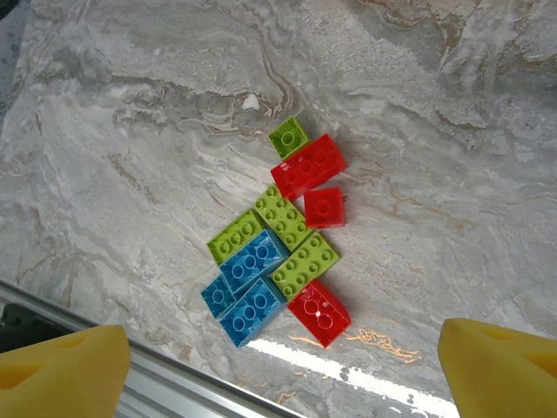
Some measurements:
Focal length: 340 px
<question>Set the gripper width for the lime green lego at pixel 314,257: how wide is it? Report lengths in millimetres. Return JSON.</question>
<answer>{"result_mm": 29}</answer>
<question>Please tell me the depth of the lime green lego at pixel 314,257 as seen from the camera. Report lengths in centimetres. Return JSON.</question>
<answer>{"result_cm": 30.7}</answer>
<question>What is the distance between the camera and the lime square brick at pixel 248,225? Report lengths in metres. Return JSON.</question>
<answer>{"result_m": 0.344}</answer>
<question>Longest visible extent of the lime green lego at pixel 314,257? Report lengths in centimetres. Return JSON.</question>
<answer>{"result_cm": 6.3}</answer>
